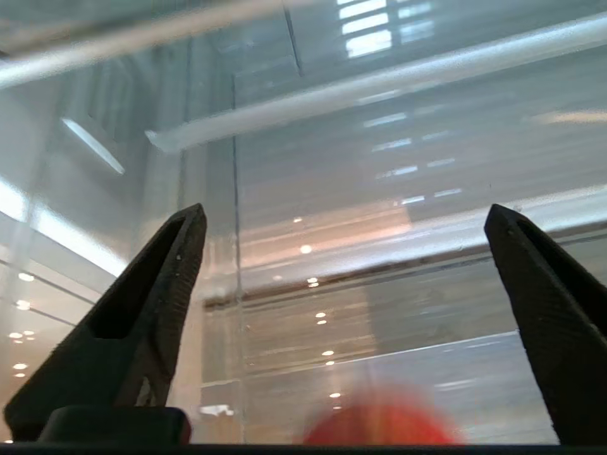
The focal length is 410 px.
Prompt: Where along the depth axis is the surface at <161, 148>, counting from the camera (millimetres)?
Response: 287

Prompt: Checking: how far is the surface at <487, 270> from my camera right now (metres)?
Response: 0.310

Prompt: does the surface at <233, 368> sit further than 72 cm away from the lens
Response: no

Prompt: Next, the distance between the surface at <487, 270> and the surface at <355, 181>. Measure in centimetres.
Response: 12.3

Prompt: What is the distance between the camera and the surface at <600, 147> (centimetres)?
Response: 27.8

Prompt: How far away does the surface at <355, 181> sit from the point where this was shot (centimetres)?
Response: 30.0

